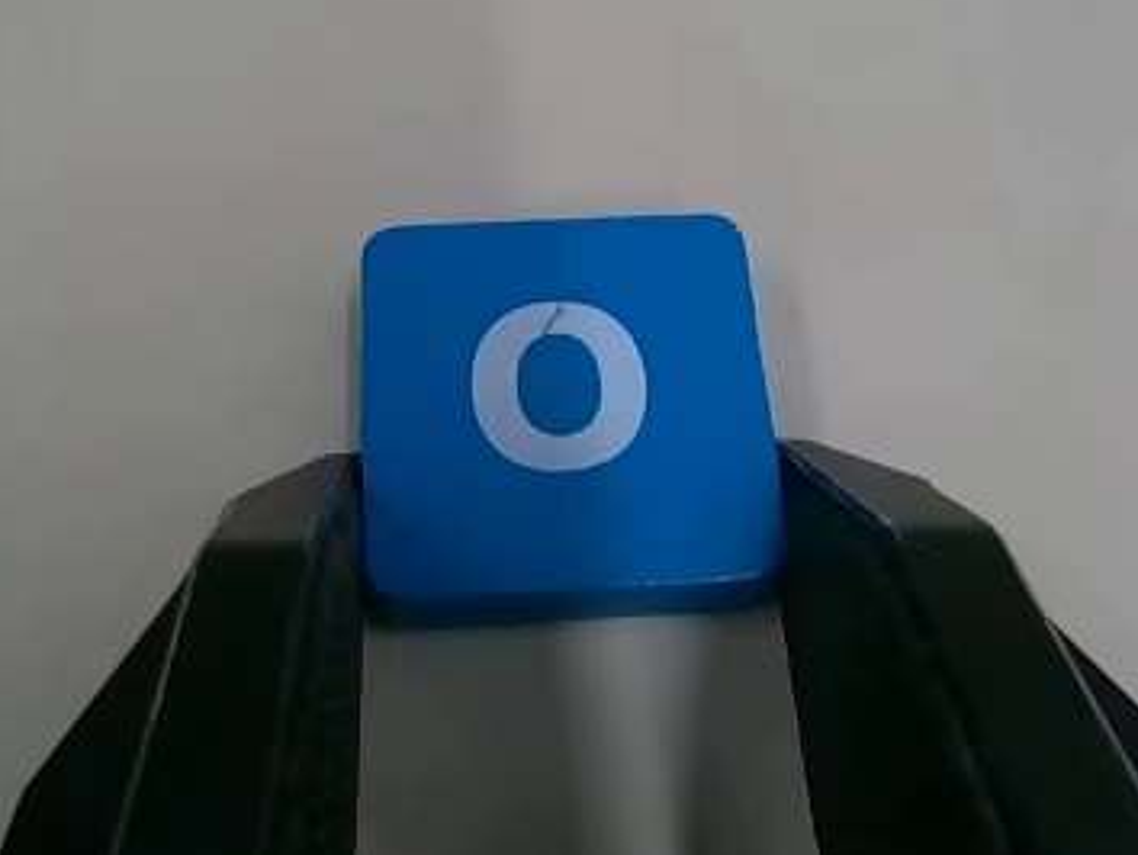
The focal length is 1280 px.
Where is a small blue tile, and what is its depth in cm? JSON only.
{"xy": [560, 403], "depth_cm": 9.7}
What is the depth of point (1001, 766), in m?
0.062
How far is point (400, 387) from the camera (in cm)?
9.8
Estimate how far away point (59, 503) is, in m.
0.107
